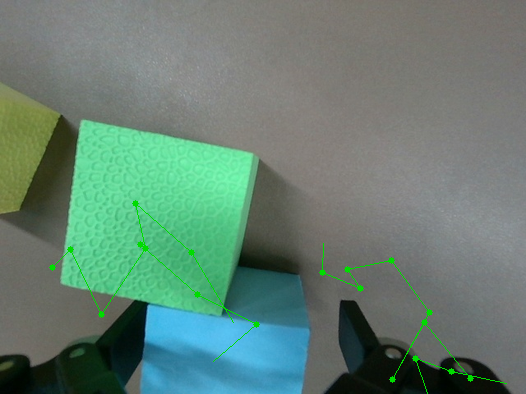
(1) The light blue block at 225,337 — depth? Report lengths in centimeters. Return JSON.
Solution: {"value_cm": 11.6}
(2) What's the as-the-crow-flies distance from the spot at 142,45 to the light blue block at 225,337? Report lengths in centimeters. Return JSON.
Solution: {"value_cm": 14.9}
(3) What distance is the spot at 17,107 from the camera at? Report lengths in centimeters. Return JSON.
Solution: {"value_cm": 14.3}
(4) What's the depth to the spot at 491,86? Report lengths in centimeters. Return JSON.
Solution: {"value_cm": 16.3}
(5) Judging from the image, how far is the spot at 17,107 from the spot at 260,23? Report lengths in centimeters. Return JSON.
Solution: {"value_cm": 12.2}
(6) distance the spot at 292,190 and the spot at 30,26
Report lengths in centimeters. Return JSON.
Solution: {"value_cm": 16.2}
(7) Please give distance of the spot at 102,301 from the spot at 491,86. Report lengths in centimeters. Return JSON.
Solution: {"value_cm": 24.1}
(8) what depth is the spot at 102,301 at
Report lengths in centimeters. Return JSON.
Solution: {"value_cm": 18.0}
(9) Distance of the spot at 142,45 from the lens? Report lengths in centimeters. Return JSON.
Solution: {"value_cm": 16.5}
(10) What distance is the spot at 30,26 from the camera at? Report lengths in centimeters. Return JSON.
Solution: {"value_cm": 16.6}
